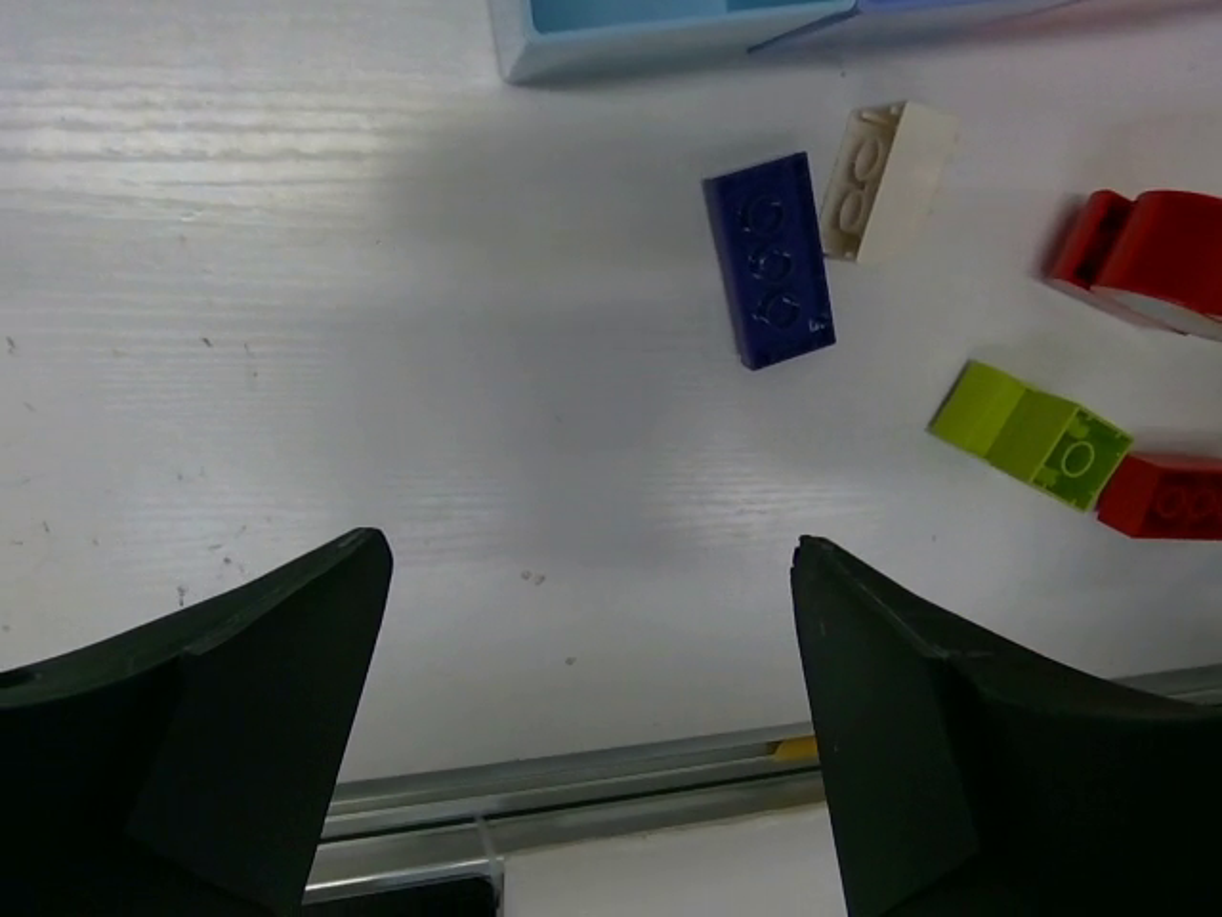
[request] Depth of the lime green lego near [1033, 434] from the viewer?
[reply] Estimated at 0.26 m.
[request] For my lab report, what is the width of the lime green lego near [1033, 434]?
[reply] Probably around 0.03 m.
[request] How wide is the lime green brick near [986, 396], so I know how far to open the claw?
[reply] It's about 0.02 m across.
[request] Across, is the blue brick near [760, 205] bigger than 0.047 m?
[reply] no
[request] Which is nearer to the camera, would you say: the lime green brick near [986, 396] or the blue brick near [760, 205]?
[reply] It's the blue brick.
